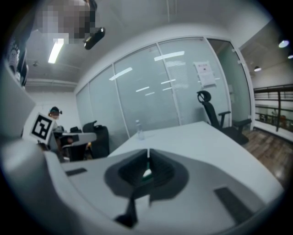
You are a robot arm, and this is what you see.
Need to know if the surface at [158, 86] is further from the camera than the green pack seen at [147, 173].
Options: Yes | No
Yes
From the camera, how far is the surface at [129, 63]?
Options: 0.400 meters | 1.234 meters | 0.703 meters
1.234 meters
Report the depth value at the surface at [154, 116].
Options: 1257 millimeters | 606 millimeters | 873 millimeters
1257 millimeters
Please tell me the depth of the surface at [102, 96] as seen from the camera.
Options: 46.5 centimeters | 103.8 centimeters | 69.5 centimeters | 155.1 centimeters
155.1 centimeters
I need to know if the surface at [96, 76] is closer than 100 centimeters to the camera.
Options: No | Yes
No
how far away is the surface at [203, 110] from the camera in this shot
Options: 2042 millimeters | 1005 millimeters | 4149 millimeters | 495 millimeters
1005 millimeters
